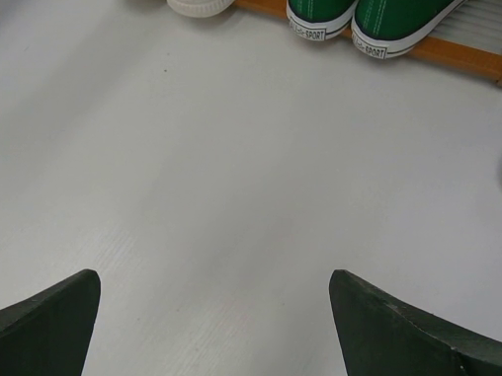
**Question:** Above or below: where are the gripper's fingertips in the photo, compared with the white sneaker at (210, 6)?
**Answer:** In the photo, the gripper's fingertips are below the white sneaker at (210, 6).

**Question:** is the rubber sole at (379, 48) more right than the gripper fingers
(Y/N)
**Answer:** Y

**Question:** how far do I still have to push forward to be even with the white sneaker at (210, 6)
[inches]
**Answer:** 14.4 in more.

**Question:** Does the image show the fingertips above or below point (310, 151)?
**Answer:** The fingertips appear below point (310, 151) in the image.

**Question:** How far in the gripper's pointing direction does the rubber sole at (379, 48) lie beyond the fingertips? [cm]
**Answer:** Close to 27.6 cm.

